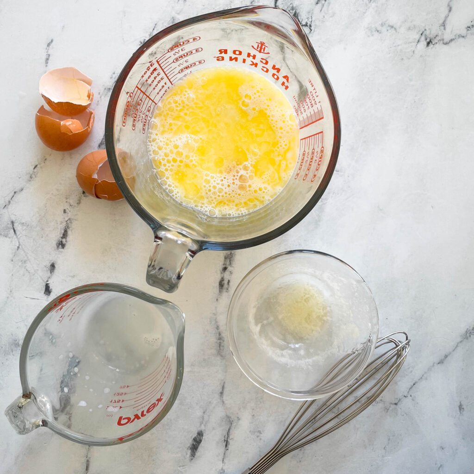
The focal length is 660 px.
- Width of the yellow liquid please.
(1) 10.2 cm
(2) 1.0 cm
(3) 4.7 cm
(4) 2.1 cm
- 1
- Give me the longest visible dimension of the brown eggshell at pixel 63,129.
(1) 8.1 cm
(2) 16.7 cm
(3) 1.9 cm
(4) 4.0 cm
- 4
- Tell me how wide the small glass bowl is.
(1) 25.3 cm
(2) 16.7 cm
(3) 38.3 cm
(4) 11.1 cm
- 4
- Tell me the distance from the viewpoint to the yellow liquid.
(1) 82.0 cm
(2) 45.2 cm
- 2
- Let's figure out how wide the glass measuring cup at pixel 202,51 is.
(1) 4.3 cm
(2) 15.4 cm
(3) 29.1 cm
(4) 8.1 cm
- 2
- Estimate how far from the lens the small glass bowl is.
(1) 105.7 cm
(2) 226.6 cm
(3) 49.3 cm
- 3
